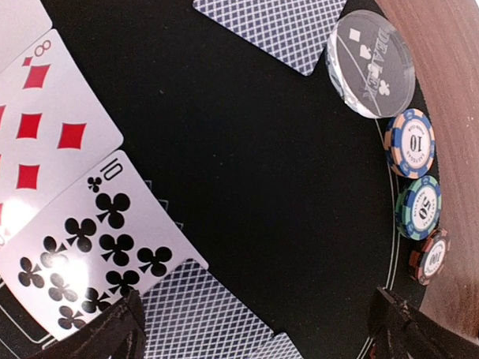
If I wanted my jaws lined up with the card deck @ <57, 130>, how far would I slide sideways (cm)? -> Left 7.9 centimetres
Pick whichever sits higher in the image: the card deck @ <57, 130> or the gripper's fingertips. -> The card deck @ <57, 130>
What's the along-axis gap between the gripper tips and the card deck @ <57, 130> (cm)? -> ~2.0 centimetres
